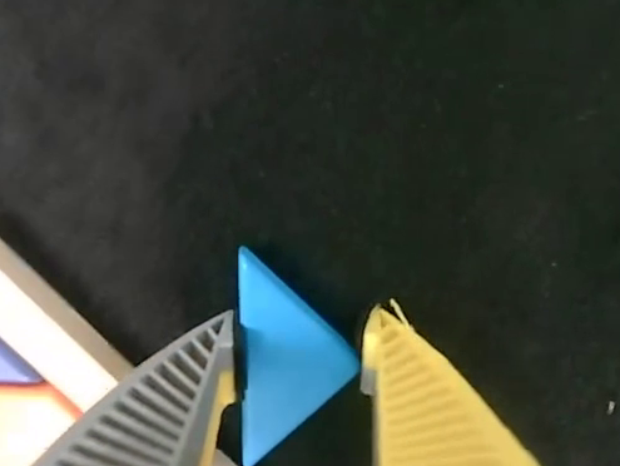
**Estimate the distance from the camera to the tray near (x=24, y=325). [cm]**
10.4 centimetres

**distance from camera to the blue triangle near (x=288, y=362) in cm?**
11.1 centimetres

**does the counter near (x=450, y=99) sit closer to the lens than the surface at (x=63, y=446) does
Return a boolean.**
False

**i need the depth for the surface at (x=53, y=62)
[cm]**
9.4 centimetres

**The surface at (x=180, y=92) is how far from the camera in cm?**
9.8 centimetres

